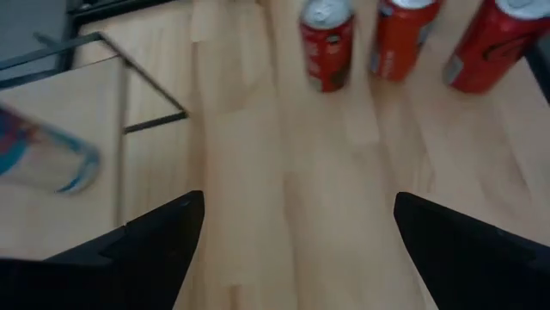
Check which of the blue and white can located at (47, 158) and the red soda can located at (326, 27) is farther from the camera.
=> red soda can
